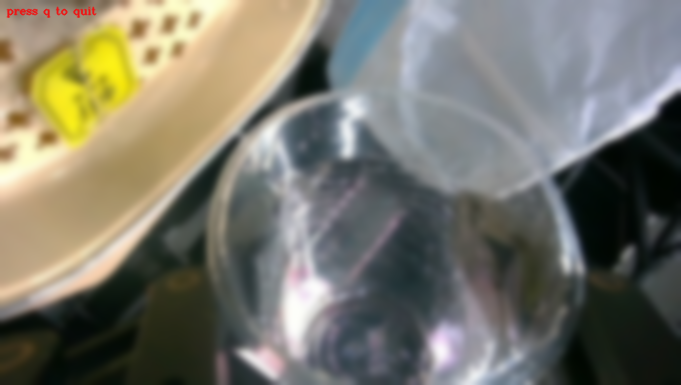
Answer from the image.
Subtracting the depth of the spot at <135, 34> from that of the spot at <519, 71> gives -0.039 m.
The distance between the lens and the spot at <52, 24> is 0.179 m.
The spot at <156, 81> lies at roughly 0.282 m from the camera.
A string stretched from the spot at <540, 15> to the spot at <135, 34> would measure 0.245 m.
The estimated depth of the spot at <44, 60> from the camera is 0.188 m.
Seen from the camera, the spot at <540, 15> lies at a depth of 0.174 m.
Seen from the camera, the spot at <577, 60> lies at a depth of 0.178 m.
